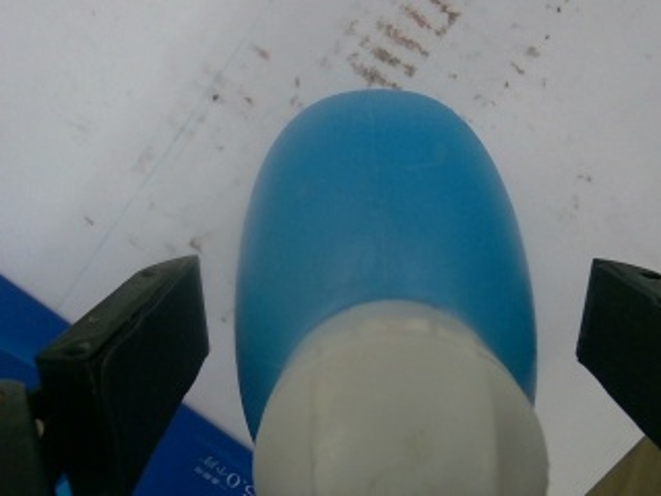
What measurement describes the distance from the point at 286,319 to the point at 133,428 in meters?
0.030

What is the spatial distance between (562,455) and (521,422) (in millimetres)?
256

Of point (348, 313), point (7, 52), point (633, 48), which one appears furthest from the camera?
point (7, 52)

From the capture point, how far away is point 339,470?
0.042 meters

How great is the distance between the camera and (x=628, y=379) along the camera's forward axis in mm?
81

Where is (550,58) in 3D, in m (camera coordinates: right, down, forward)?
(0.108, -0.093, 0.215)

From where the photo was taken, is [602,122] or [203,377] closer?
[602,122]

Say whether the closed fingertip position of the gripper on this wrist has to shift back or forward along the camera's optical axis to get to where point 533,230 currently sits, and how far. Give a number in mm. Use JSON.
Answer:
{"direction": "forward", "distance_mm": 115}

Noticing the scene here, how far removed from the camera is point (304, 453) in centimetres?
4.5

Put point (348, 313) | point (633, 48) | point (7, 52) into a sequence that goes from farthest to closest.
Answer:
point (7, 52) > point (633, 48) > point (348, 313)

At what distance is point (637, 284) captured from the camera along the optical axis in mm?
79

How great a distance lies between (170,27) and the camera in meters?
0.225

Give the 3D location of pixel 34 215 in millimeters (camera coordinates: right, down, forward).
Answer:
(-158, -17, 244)

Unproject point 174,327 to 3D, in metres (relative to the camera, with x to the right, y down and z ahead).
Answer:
(-0.030, 0.015, 0.087)

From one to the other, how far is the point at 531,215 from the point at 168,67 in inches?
7.86

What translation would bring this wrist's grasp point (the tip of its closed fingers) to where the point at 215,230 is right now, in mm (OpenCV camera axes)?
(-74, -17, 125)

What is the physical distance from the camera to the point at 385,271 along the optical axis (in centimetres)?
6.2

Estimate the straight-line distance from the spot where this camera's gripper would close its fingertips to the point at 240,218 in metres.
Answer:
0.140

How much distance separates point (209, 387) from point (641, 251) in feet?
0.795

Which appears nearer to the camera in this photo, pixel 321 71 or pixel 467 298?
pixel 467 298

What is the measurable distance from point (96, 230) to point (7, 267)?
5.5cm

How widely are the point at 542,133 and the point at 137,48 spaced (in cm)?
20.8

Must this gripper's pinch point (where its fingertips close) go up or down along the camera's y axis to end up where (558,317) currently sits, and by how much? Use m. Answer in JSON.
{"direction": "down", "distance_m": 0.029}

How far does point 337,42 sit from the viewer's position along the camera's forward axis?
221 millimetres

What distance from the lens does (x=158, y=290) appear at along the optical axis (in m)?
0.083

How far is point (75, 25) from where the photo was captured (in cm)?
22.8
